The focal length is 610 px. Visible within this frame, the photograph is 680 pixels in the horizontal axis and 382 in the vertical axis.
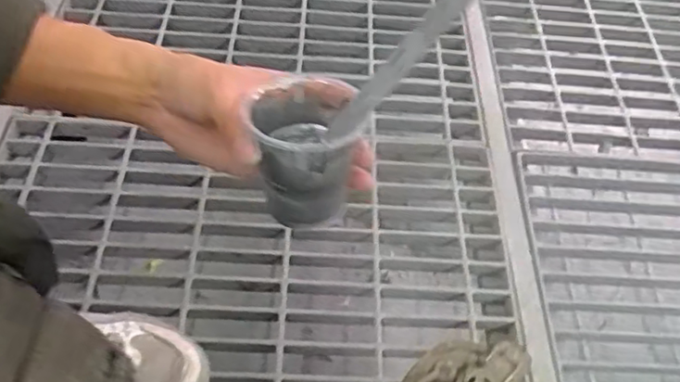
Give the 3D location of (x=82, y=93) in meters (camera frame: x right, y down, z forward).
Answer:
(-0.172, -0.066, 0.412)

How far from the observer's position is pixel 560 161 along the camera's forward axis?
91.3 centimetres

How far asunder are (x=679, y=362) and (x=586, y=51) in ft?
1.836

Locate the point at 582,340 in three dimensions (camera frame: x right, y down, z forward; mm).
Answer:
(294, 182, 746)

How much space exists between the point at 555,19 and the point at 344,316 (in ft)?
2.322

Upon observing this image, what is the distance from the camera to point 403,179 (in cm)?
87.5

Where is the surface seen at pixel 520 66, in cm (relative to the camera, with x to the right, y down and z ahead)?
(30.4, -21.0, 103.6)

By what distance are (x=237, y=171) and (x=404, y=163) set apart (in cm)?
49.7

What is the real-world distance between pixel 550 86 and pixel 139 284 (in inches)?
27.73

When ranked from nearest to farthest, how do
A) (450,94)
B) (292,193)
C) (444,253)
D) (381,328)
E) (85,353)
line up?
(85,353) < (292,193) < (381,328) < (444,253) < (450,94)

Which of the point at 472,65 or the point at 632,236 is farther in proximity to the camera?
the point at 472,65

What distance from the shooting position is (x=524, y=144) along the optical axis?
36.64 inches

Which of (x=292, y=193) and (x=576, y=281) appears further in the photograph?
(x=576, y=281)

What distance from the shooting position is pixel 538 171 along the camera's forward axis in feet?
2.951

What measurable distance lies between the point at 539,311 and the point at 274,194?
1.625 feet

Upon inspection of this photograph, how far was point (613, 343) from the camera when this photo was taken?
0.749m

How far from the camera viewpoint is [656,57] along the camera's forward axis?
1.073m

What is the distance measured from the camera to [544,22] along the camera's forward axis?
110.7 centimetres

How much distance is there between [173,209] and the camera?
804mm

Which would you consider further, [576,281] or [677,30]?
[677,30]

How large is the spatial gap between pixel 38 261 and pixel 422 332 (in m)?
0.476

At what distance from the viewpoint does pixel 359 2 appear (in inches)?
42.35

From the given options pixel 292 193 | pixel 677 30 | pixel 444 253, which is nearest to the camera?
pixel 292 193
